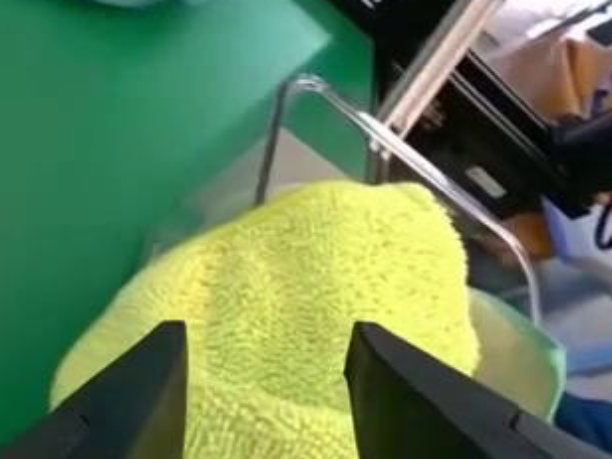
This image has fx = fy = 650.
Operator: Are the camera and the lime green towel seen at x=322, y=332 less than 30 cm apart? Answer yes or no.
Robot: Yes.
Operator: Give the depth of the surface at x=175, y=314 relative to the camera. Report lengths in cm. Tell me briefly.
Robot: I'd say 15.4 cm.
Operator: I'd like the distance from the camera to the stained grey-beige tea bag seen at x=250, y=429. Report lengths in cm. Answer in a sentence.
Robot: I'd need a view that shows the stained grey-beige tea bag, and this one doesn't.
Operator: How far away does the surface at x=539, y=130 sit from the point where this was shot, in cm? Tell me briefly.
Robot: The surface at x=539, y=130 sits about 64.0 cm away.
